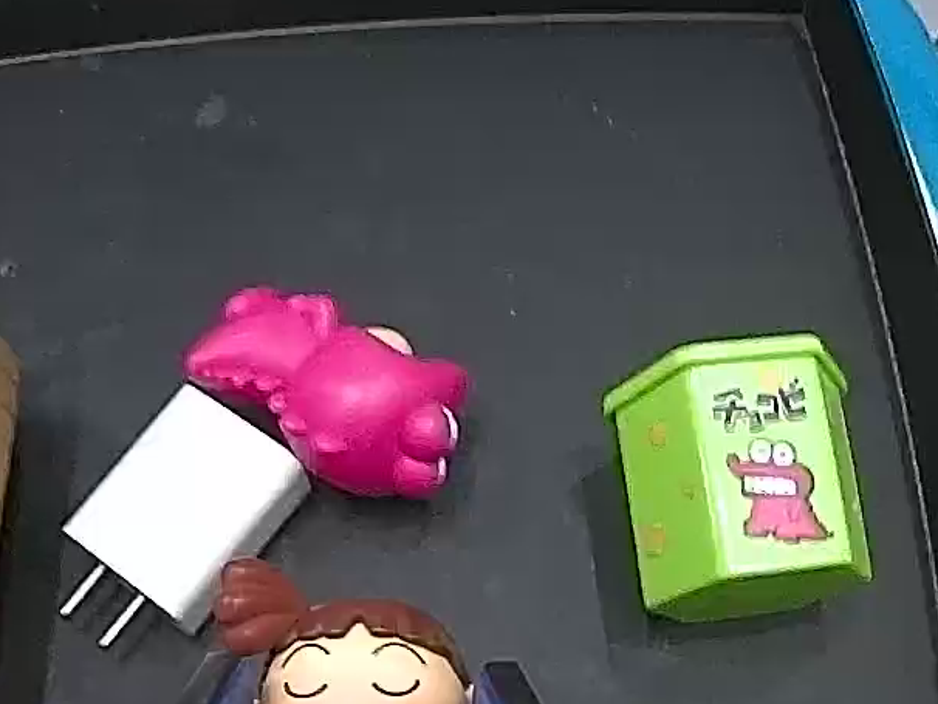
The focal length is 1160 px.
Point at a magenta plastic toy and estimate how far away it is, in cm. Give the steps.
Pixel: (333, 393)
Opposite edges: (209, 328), (450, 458)
Apparent span = sqrt((450 - 209)**2 + (458 - 328)**2) = 274 px
Physical span ~ 6.6 cm
Distance = focal length * physical span / apparent span = 1160 * 6.6 / 274 = 27.9 cm
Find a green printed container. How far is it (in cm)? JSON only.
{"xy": [743, 478], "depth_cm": 22.5}
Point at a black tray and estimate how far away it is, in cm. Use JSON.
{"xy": [333, 130], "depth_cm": 33.4}
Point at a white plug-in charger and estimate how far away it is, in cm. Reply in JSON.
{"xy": [186, 533], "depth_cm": 26.1}
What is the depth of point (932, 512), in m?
0.263
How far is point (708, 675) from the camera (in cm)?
25.4
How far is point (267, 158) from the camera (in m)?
0.332
